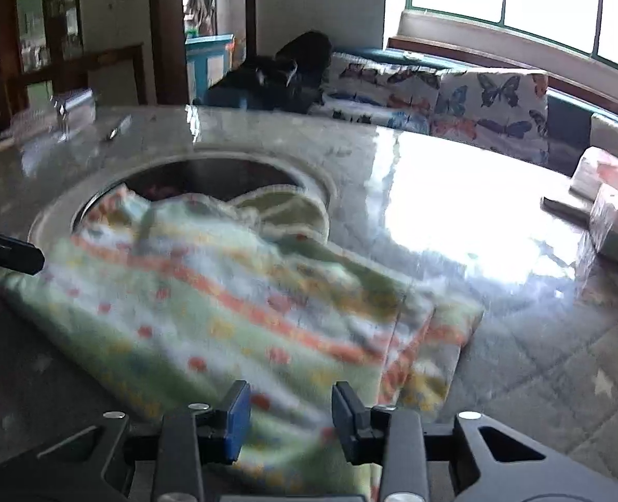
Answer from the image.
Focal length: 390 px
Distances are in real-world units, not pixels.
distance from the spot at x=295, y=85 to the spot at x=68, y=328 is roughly 1.674 metres
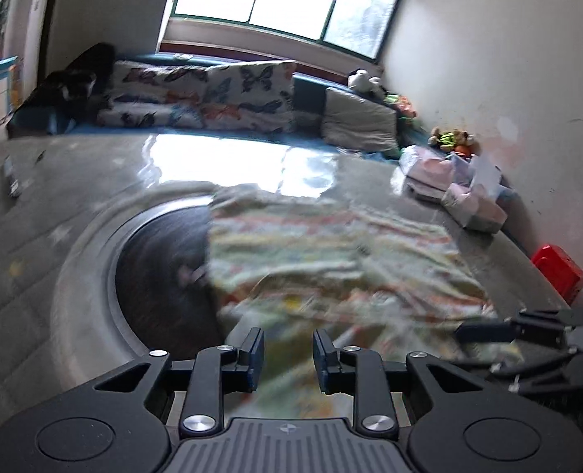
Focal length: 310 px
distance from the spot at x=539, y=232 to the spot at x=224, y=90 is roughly 2.078 metres
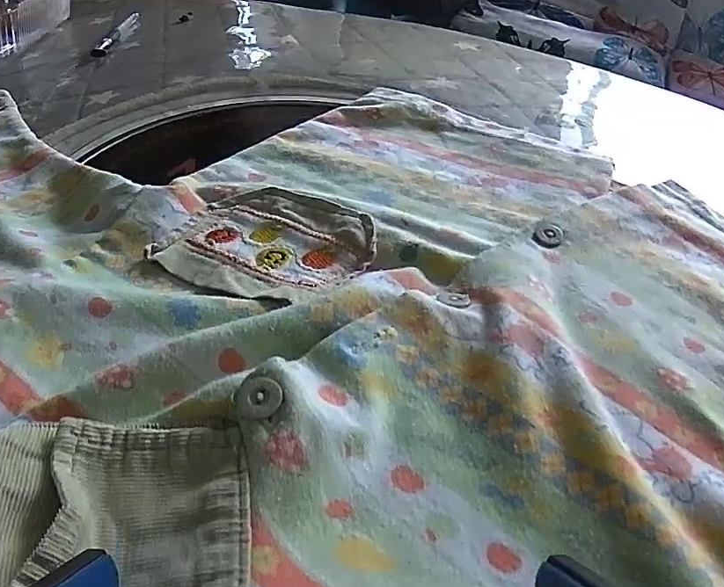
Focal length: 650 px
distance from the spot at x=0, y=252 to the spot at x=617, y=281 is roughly 0.265 metres
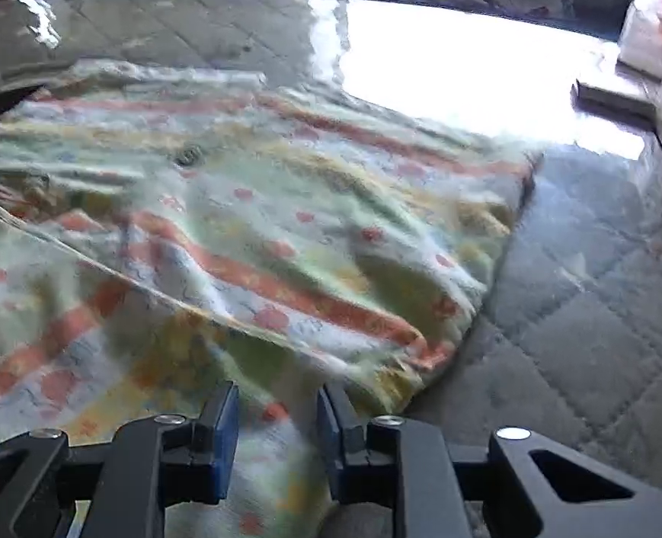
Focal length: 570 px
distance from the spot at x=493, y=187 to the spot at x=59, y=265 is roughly 0.204 metres
